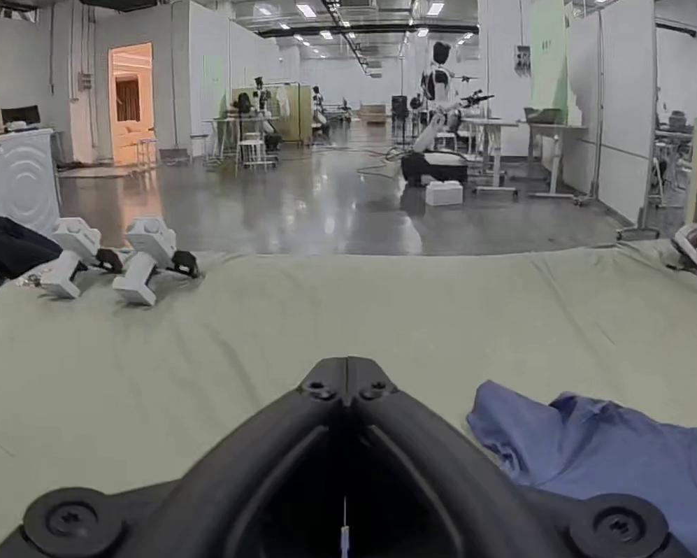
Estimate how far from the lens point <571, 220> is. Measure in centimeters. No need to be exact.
About 286 cm
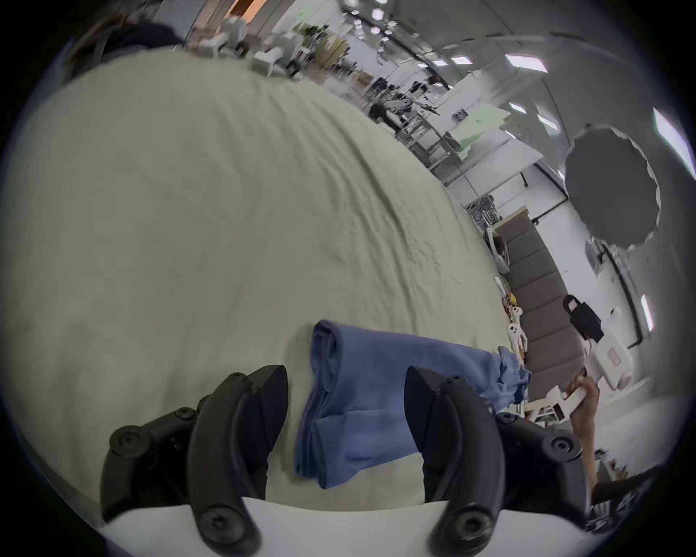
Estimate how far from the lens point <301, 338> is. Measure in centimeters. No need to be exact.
About 15 cm
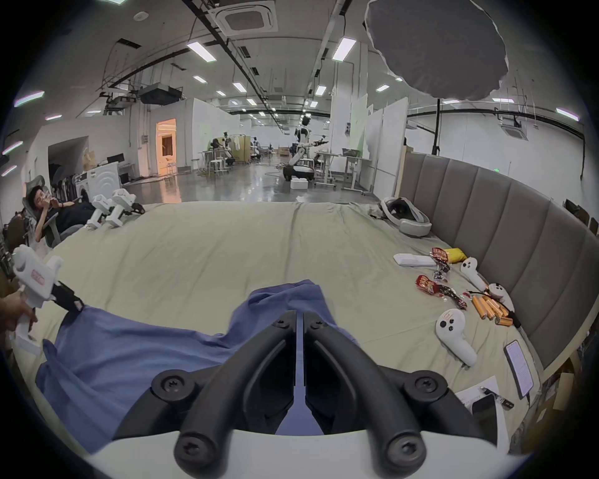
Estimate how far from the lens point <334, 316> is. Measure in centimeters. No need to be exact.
About 31 cm
